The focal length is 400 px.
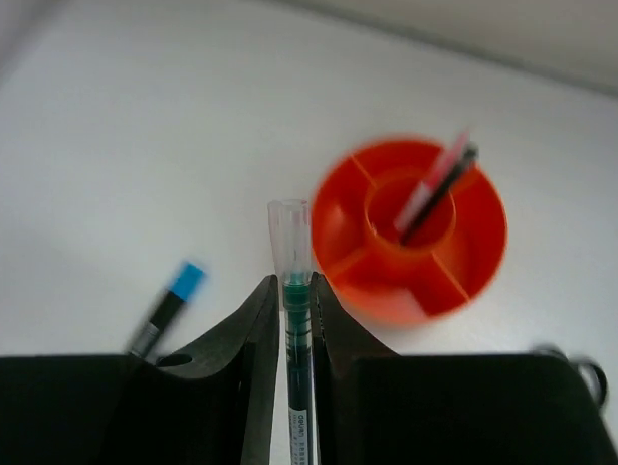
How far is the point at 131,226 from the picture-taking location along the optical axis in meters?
0.43

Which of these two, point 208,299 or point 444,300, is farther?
point 208,299

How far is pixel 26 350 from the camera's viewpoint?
1.307ft

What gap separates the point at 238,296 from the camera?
0.39 meters

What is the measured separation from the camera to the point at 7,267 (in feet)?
1.42

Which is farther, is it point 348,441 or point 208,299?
point 208,299

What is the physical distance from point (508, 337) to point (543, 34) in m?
0.31

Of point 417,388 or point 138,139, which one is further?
point 138,139

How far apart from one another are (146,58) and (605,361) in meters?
0.61

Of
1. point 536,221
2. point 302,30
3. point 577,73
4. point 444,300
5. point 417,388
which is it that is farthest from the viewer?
point 302,30

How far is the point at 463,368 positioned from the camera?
3.2 centimetres

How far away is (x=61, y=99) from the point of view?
509mm

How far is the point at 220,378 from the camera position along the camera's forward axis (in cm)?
5.6

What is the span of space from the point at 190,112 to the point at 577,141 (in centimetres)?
43.6

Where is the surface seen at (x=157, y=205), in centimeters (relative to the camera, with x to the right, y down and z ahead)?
(-16.8, -2.9, 44.0)

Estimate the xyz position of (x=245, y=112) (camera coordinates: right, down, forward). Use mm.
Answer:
(-75, -142, 471)

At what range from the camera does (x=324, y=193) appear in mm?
322

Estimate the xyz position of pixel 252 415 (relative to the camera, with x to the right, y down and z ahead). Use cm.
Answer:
(-1.1, 3.5, 7.7)

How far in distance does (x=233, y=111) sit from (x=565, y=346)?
420mm

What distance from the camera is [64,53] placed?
21.07 inches

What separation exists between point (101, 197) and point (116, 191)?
0.057 ft

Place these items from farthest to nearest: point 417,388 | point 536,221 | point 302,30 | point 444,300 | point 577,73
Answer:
point 302,30 > point 577,73 > point 536,221 > point 444,300 > point 417,388

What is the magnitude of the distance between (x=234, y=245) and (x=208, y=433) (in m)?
0.36
